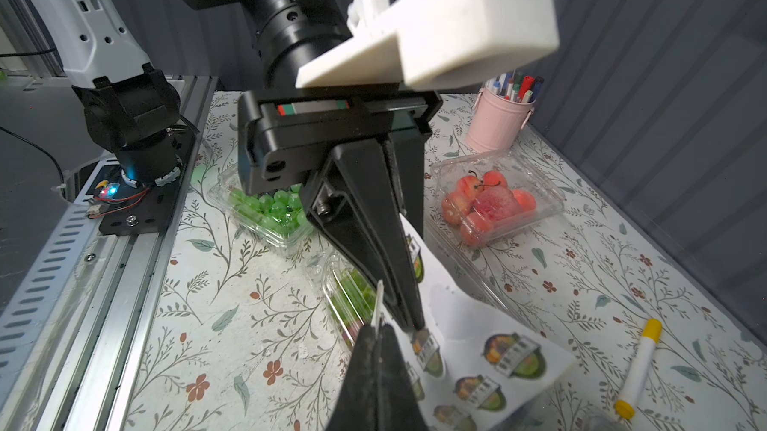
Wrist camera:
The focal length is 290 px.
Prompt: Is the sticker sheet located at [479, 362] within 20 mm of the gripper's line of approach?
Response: No.

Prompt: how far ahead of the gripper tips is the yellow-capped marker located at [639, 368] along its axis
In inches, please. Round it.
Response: Roughly 5 in.

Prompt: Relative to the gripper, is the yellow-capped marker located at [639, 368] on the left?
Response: No.

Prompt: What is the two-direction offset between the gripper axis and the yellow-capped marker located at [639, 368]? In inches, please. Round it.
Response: Right by 11 in, then down by 9 in.

